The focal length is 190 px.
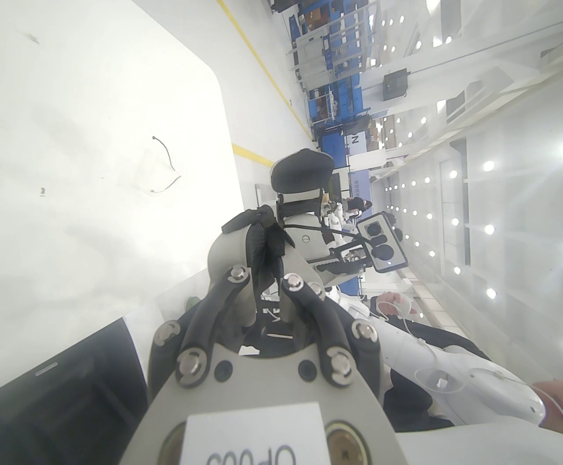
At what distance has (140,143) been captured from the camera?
0.39 meters

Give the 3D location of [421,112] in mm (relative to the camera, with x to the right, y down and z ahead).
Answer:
(4173, -3285, 5443)

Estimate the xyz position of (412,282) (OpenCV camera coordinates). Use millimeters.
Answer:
(4271, 1558, 5900)

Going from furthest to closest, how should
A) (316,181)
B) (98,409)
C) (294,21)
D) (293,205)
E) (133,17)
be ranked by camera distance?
(294,21), (98,409), (133,17), (293,205), (316,181)

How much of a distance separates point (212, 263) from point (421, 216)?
24.554 feet

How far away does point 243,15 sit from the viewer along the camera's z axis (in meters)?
2.48

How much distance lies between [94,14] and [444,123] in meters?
6.84

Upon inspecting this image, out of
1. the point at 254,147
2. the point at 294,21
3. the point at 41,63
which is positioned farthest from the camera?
the point at 294,21

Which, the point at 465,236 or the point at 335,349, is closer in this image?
the point at 335,349

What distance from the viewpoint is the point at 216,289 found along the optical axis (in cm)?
8.8

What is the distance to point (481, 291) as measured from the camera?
4.27 metres

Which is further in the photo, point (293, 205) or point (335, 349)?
point (293, 205)

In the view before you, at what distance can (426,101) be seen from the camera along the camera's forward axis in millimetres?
4506

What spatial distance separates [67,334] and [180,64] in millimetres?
624

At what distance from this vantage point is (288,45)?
4.26 metres

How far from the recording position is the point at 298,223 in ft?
0.69

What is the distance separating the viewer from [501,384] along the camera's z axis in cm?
35.6

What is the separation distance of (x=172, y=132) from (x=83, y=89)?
16.6cm

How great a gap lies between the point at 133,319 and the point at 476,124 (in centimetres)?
678.0

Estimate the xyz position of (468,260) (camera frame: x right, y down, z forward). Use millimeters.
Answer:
(4636, 688, 4595)

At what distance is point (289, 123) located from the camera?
3953mm

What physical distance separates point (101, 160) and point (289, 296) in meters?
0.40
